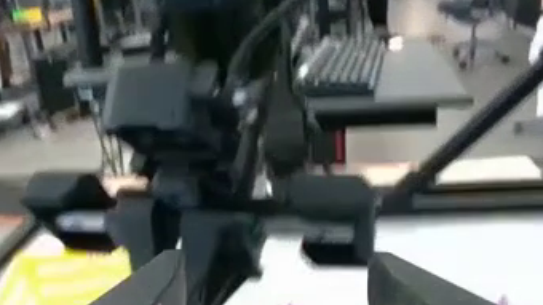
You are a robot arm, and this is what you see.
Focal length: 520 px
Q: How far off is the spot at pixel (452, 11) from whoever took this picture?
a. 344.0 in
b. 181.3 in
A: b. 181.3 in
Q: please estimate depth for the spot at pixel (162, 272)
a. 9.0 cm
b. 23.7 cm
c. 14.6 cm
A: a. 9.0 cm
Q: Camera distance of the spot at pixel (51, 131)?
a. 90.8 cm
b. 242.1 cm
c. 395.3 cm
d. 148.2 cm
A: c. 395.3 cm
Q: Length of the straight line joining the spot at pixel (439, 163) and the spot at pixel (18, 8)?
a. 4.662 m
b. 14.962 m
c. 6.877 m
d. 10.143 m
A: a. 4.662 m
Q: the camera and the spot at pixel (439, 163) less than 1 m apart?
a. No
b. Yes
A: b. Yes
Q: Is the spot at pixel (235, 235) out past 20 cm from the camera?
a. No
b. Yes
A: b. Yes
